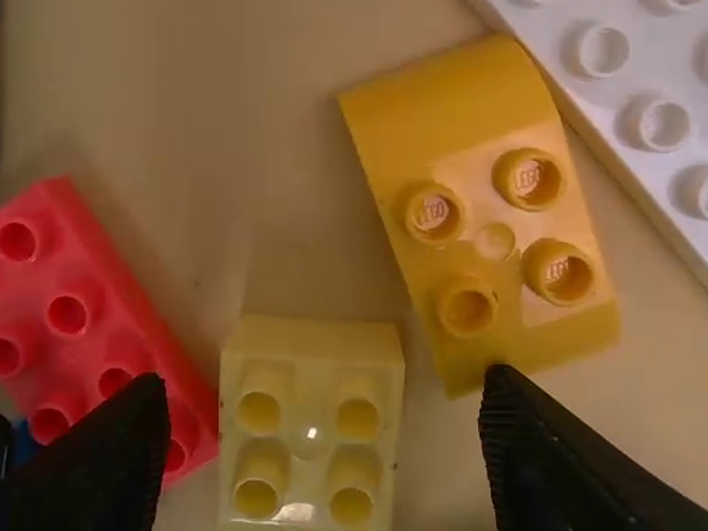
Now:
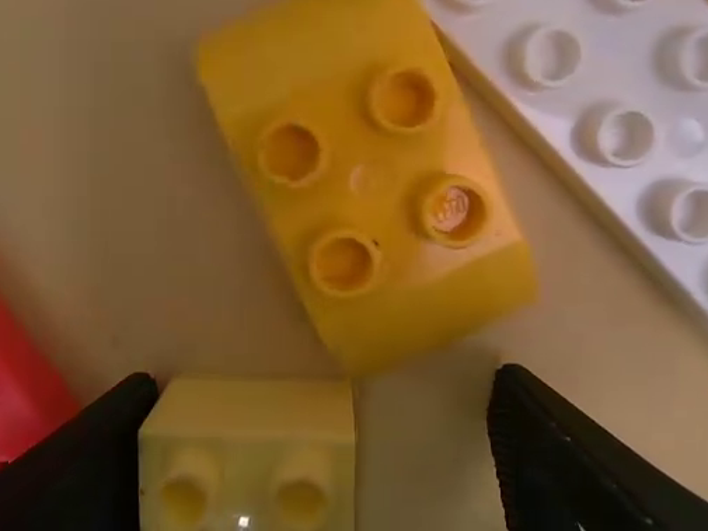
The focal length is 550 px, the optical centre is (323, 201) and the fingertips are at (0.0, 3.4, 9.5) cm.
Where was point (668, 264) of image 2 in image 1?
[692, 239]
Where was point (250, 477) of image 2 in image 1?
[315, 394]
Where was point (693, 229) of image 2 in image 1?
out of view
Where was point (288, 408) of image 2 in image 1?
[346, 341]
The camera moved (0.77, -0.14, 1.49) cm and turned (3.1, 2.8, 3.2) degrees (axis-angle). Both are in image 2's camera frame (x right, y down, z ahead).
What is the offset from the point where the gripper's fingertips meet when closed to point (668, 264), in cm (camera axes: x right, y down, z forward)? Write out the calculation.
Match in image 1: (692, 239)
Lens distortion: small
Without the rotation = (692, 239) rotated by (-3.1, -2.8, -3.2) degrees = (658, 248)
Parallax in y = 248 - 264 = -16 px
Pixels from centre = 248 - 201 = 47 px
Depth = (focal length · move down - pixels from centre · move ahead) / parallax = (550 · (-0.14) - 47 · 1.49) / (-16) = (-77 - 70.03) / (-16) = -147.03 / (-16) = 9.2 cm
Right of the camera = (x - centre x) · depth / focal length = (668 - 323) · 9.2 / 550 = 5.8 cm
Down from the camera = (y - centre y) · depth / focal length = (264 - 201) · 9.2 / 550 = 1.1 cm
From the fingertips = (right, down, depth) - fingertips = (5.8, 1.1, 9.2) - (0.0, 3.4, 9.5) = (5.8, -2.3, -0.3) cm
Would closing now pinch that exact spot? no
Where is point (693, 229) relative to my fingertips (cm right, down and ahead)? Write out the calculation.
Match in image 1: out of view, so can't triangulate
Estimated depth ≈ 8.7 cm
Right of the camera = (x - centre x) · depth / focal length = (693 - 323) · 8.7 / 550 = 5.9 cm
Down from the camera = (y - centre y) · depth / focal length = (229 - 201) · 8.7 / 550 = 0.4 cm
From the fingertips = (right, down, depth) - fingertips = (5.9, 0.4, 8.7) - (0.0, 3.4, 9.5) = (5.9, -3.0, -0.8) cm
Would closing now pinch that exact spot? no
